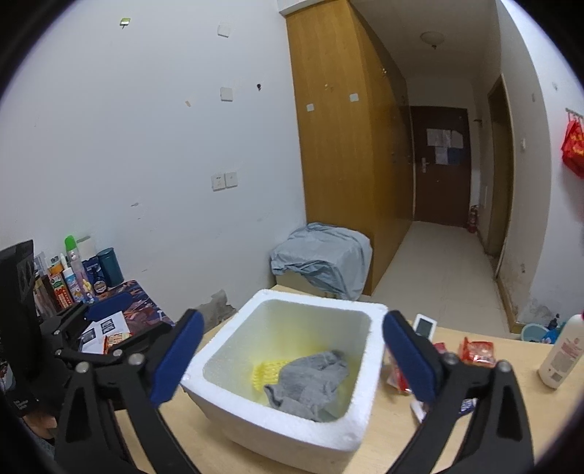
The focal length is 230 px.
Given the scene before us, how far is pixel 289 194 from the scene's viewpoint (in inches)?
64.19

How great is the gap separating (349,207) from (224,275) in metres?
0.995

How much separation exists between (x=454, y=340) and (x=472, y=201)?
3.708m

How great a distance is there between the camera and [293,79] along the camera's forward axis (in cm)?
142.5

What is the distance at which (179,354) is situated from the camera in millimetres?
80

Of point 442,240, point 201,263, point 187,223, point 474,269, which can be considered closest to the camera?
point 187,223

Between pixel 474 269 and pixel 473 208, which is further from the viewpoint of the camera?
pixel 473 208

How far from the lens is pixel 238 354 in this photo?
235 millimetres

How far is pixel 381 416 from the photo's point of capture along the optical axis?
236 mm

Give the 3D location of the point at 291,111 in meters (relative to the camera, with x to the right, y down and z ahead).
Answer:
(-0.013, -1.046, 1.487)

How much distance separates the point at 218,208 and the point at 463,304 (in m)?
1.949

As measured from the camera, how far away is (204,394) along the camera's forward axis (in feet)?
0.499

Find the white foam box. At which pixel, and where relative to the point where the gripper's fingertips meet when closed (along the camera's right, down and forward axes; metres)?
[285,434], offset (-0.006, 0.096, -0.011)

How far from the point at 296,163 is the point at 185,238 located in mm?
1035

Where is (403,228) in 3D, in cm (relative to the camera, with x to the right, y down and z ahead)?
(145.3, -25.9, 266.7)

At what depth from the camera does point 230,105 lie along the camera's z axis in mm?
1070

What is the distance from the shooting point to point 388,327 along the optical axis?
0.102 metres

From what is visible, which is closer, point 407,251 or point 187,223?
point 187,223
